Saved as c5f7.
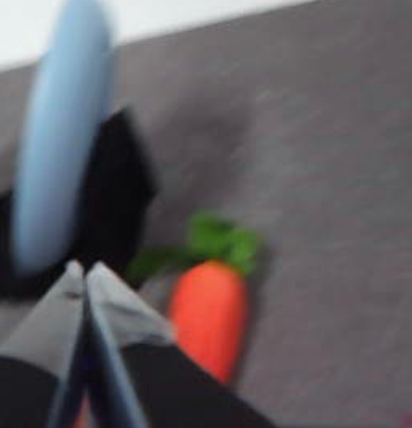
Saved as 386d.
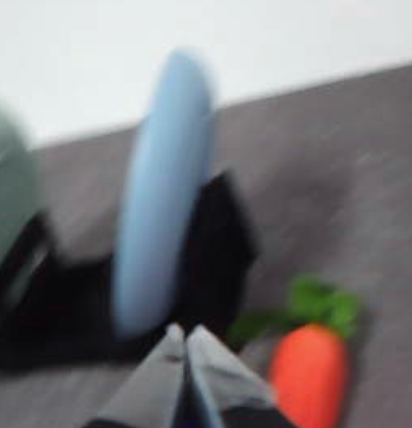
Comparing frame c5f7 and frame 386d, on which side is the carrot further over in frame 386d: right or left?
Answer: Right.
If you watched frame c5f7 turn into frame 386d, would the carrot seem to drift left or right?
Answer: Right.
